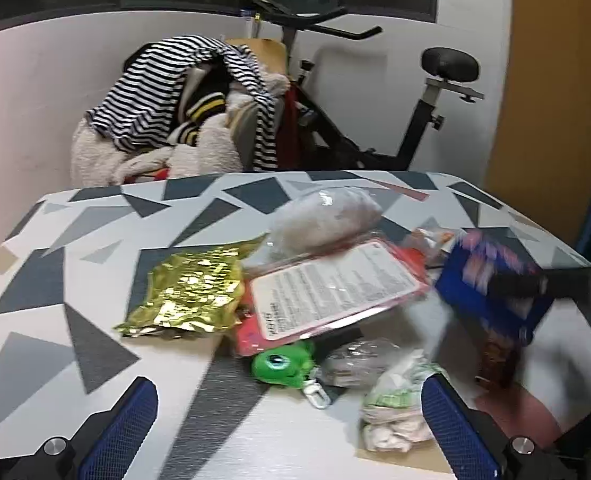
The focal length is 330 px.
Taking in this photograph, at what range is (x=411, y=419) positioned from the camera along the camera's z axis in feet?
0.57

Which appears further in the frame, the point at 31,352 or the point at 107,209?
the point at 107,209

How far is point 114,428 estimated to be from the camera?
7.2 centimetres

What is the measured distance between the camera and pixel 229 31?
132.2cm

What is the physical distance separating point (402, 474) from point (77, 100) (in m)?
1.22

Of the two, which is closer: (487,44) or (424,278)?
(424,278)

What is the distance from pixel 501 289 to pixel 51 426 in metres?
0.32

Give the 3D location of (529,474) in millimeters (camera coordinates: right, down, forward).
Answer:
(58, 53, 47)

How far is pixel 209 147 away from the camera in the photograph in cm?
70.6

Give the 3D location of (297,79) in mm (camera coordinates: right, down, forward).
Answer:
(13, -632, 1169)

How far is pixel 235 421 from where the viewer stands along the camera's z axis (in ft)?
0.62

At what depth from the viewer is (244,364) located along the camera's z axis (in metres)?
0.23

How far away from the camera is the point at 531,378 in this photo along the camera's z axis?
0.704ft

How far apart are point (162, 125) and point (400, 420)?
34.79 inches

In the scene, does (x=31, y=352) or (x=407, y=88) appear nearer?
(x=31, y=352)

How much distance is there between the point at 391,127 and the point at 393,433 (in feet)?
4.38

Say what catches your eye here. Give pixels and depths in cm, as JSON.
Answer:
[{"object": "carton", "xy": [491, 292], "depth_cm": 17.3}, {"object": "green toy", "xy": [281, 364], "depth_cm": 20.8}, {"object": "gold foil bag", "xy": [189, 297], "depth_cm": 24.7}, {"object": "table", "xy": [24, 324], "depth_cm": 24.0}, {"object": "pink-edged flat packet", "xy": [332, 287], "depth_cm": 26.9}, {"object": "exercise bike", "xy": [417, 132], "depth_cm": 102.2}]

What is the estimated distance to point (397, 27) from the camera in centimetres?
111.2
